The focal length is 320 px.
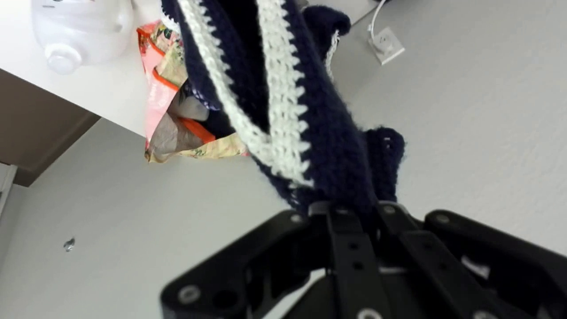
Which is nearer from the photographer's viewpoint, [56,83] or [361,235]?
[361,235]

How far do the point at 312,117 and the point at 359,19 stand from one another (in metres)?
1.001

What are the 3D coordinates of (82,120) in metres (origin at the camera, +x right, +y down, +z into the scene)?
(-1.406, -0.278, 2.248)

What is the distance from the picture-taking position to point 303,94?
147 mm

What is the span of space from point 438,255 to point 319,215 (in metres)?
0.047

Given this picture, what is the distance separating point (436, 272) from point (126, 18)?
851 mm

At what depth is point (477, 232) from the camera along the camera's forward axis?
11.1cm

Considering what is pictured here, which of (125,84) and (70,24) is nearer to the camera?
(70,24)

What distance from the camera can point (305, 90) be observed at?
14.7cm

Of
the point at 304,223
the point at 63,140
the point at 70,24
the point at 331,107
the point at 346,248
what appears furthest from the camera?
the point at 63,140

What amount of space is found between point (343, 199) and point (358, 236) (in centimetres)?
3.6

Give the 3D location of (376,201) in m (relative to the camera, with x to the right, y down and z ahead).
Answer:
(0.038, 0.017, 0.138)

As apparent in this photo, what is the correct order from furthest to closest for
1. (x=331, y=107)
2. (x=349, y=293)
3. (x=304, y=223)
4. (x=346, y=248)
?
1. (x=331, y=107)
2. (x=304, y=223)
3. (x=346, y=248)
4. (x=349, y=293)

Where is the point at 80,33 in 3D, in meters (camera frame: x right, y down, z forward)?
(-0.438, -0.273, 0.695)

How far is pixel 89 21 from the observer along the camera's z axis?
0.690 meters

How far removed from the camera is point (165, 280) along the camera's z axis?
1066 mm

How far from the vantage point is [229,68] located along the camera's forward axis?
167mm

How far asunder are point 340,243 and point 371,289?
22mm

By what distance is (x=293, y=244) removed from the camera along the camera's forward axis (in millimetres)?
117

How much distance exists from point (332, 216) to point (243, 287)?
46 mm

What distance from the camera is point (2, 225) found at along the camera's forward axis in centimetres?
220.0

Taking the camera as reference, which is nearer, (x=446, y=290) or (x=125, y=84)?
(x=446, y=290)

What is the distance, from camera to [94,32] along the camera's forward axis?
70.8 centimetres
